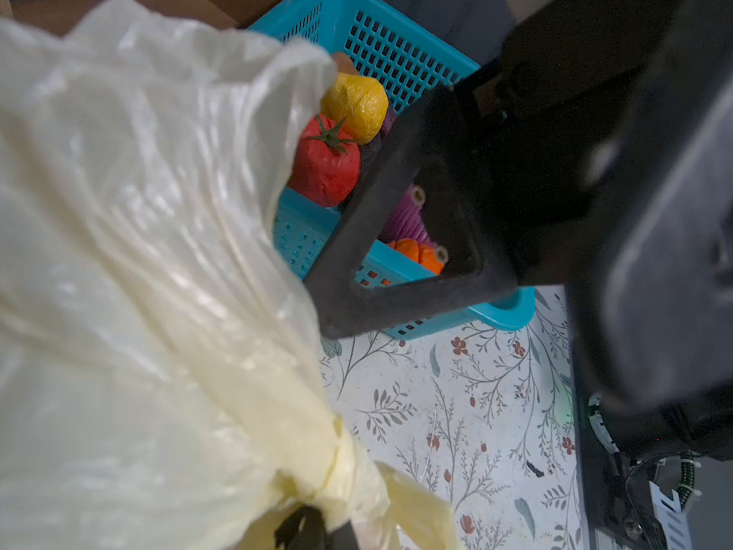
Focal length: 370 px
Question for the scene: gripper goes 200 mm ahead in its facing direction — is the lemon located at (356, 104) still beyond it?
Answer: yes
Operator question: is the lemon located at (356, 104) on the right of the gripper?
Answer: yes
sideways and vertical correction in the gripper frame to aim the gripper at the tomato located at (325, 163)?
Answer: right: 5 mm and up: 51 mm
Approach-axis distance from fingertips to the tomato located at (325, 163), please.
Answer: around 274 mm
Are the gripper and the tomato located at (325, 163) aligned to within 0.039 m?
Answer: no
